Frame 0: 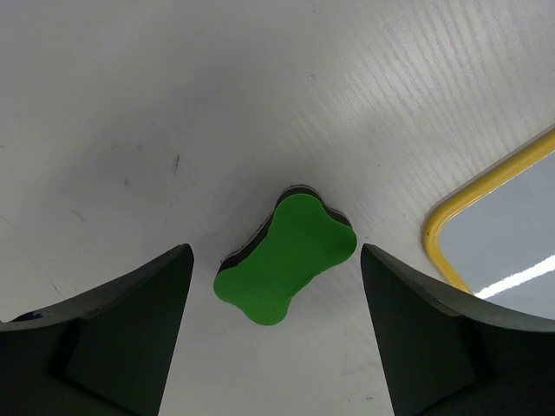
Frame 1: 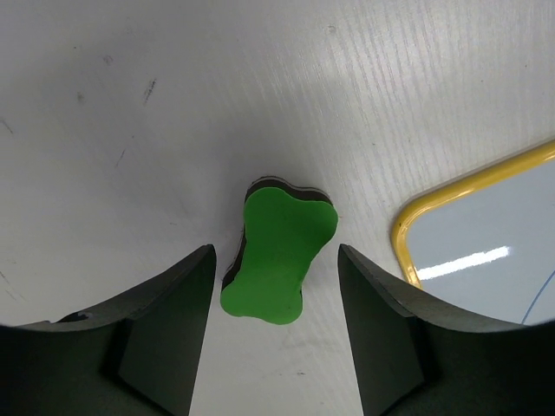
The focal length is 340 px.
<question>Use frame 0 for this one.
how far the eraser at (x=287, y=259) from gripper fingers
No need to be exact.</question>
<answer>Approximately 14 millimeters.</answer>
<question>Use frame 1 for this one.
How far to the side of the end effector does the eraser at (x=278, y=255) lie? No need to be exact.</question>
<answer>Just about 1 millimeter right.</answer>
